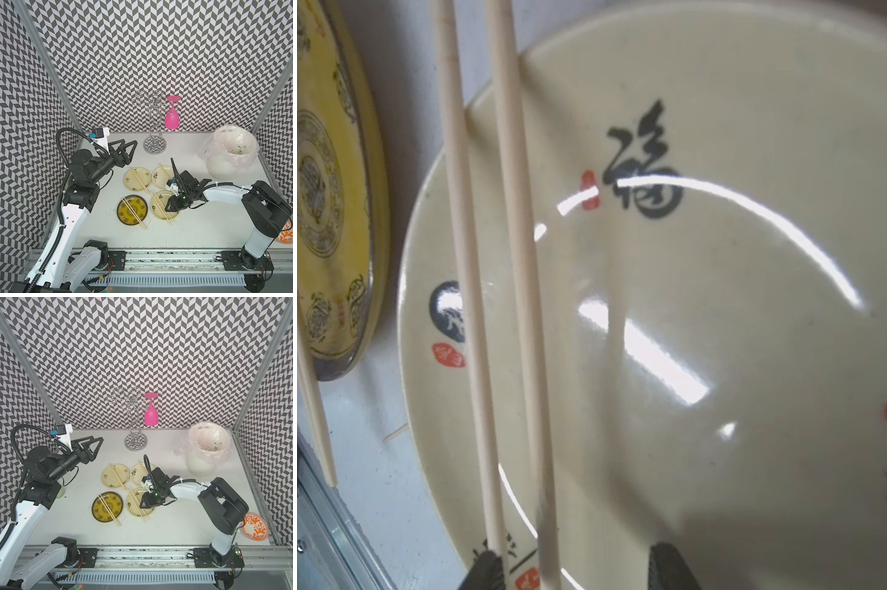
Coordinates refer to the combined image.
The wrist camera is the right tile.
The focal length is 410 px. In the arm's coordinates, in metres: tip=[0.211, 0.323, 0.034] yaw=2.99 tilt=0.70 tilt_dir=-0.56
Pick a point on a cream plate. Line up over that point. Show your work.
Cream plate: pixel (759, 311)
Spot straight below the gripper: (556, 571)
Gap right in the picture ~ 0.035 m
Gap up in the picture ~ 0.059 m
Picture right, in the arm's axes = (cos(yaw), sin(yaw)) = (cos(2.99), sin(2.99)) = (-0.989, 0.151)
Picture up, in the arm's axes = (-sin(yaw), cos(yaw)) = (-0.151, -0.989)
Move = gap right * picture right + gap up * picture up = 0.035 * (-0.989, 0.151) + 0.059 * (-0.151, -0.989) = (-0.044, -0.053) m
Goal = tip + move = (0.211, 0.323) + (-0.044, -0.053) = (0.167, 0.270) m
Distance to move = sqrt((-0.044)**2 + (-0.053)**2) = 0.069 m
Already lined up (within 0.02 m)? 0.069 >= 0.02, so no
